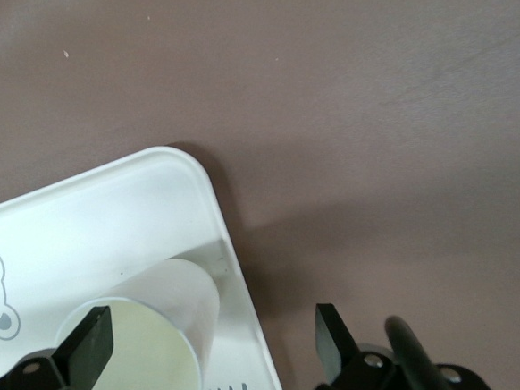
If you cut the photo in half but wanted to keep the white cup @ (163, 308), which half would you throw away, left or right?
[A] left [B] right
[B] right
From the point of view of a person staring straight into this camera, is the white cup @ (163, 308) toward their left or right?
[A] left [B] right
[B] right
